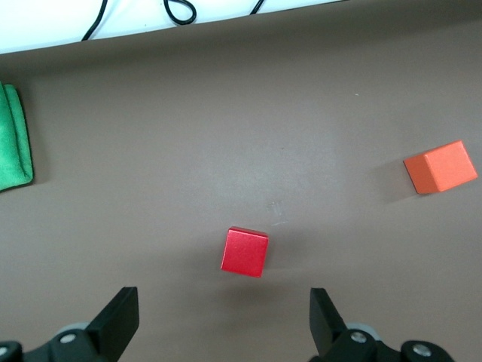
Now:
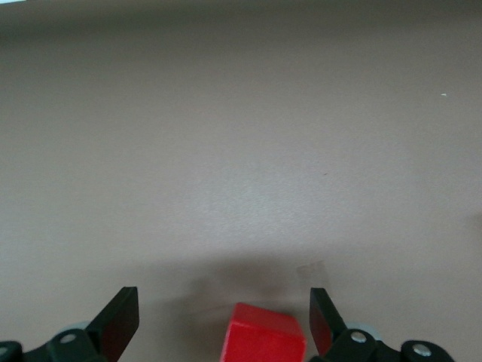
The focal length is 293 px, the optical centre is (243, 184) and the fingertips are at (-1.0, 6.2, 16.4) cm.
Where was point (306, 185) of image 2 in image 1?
[270, 156]
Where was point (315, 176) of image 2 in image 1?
[276, 149]
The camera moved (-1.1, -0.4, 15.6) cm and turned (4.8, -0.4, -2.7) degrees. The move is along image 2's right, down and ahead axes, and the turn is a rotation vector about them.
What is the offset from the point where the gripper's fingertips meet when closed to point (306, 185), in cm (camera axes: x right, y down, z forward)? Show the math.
Same point in image 1: (270, 156)
Lens distortion: small
Corrected for the turn = (270, 156) rotated by (-4.8, 0.4, 2.7) degrees = (273, 182)
Disparity in x = 273 − 306 = -33 px
Pixels from centre = 273 − 243 = 30 px
Depth = (focal length × move right − pixels from centre × move ahead) / disparity = (293 × (-1.1) − 30 × 15.6) / (-33) = (-322.3 − 468) / (-33) = -790.3 / (-33) = 23.9 cm
Right of the camera = (x − centre x) × depth / focal length = (306 − 243) × 23.9 / 293 = 5.1 cm
Down from the camera = (y − centre y) × depth / focal length = (185 − 184) × 23.9 / 293 = 0.1 cm
Offset = (right, down, depth) − fingertips = (5.1, 0.1, 23.9) − (-1.0, 6.2, 16.4) = (6.1, -6.1, 7.5) cm
Would the fingertips close on that exact spot? no
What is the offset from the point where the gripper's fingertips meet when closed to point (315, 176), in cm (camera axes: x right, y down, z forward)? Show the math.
Same point in image 1: (276, 149)
Lens distortion: small
Corrected for the turn = (276, 149) rotated by (-4.8, 0.4, 2.7) degrees = (279, 175)
Disparity in x = 279 − 315 = -36 px
Pixels from centre = 279 − 243 = 36 px
Depth = (focal length × move right − pixels from centre × move ahead) / disparity = (293 × (-1.1) − 36 × 15.6) / (-36) = (-322.3 − 561.6) / (-36) = -883.9 / (-36) = 24.6 cm
Right of the camera = (x − centre x) × depth / focal length = (315 − 243) × 24.6 / 293 = 6.0 cm
Down from the camera = (y − centre y) × depth / focal length = (176 − 184) × 24.6 / 293 = -0.7 cm
Offset = (right, down, depth) − fingertips = (6.0, -0.7, 24.6) − (-1.0, 6.2, 16.4) = (7.0, -6.9, 8.2) cm
Would the fingertips close on that exact spot? no
